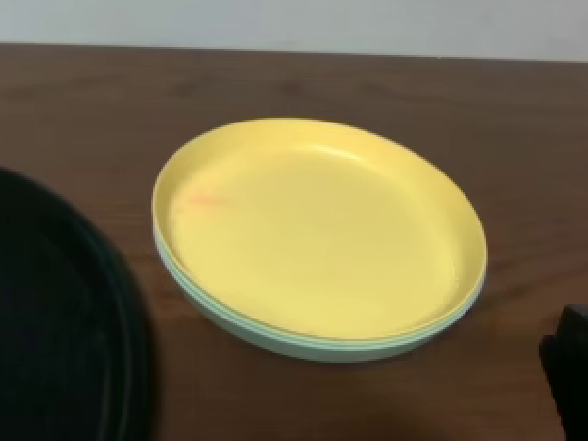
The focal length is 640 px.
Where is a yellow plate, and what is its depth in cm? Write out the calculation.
Location: (322, 230)
Edges: (154, 210), (485, 247)
Span in pixels = √((485 − 154)² + (247 − 210)²) = 333 px
Physical span ≈ 18.4 cm
Distance from the camera = focal length × physical span ÷ span in pixels = 640 × 18.4 ÷ 333 = 35.4 cm
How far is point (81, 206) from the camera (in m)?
0.40
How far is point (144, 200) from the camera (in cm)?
40.3
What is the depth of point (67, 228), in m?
0.35
